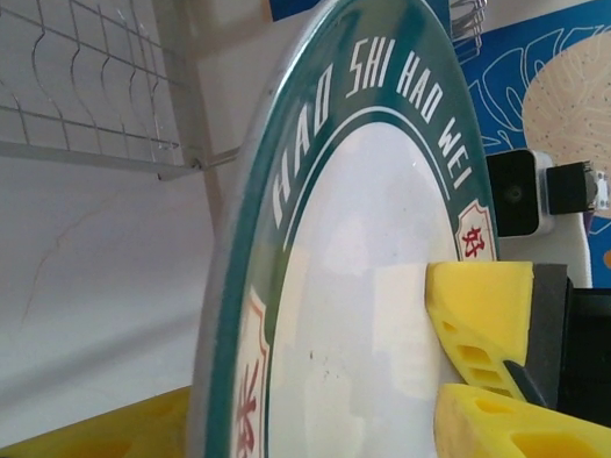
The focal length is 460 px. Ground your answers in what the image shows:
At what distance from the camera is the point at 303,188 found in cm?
7.8

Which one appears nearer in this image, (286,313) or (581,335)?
(286,313)

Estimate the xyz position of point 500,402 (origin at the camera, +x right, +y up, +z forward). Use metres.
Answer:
(0.034, -0.031, 0.079)

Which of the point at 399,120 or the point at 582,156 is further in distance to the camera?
the point at 582,156

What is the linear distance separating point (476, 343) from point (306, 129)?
0.100 meters

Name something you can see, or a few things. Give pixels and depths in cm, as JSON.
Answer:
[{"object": "plate", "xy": [351, 250], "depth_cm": 10.2}]

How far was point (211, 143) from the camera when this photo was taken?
0.754 metres

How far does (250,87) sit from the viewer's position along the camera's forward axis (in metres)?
0.728

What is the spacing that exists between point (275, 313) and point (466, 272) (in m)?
0.094

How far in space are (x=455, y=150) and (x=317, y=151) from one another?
86mm

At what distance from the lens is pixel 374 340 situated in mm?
113

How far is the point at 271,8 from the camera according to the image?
0.712 metres

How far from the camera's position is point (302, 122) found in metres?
0.070

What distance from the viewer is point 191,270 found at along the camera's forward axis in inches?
23.66

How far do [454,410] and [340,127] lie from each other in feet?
0.188

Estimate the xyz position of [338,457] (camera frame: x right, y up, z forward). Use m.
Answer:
(0.007, -0.047, 0.093)

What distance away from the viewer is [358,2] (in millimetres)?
80

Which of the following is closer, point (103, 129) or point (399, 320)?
point (399, 320)
